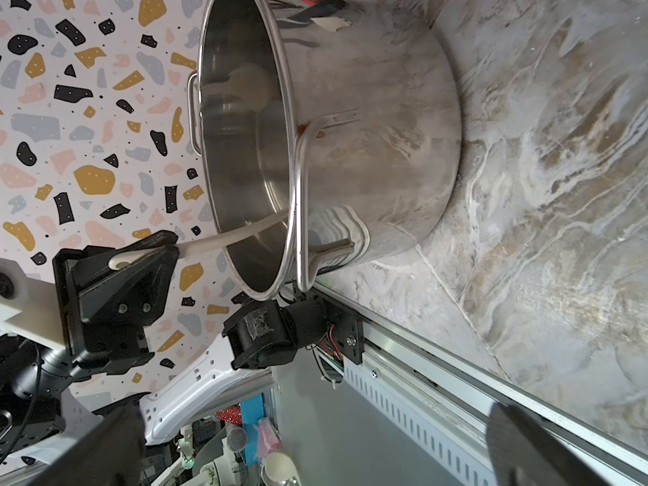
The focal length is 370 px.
**gripper pushed 10 cm where it points... still short of the large shiny steel pot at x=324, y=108?**
yes

**Move the jaws to point at the large shiny steel pot: how far each way? A rough figure will do.**
0 cm right, 4 cm up

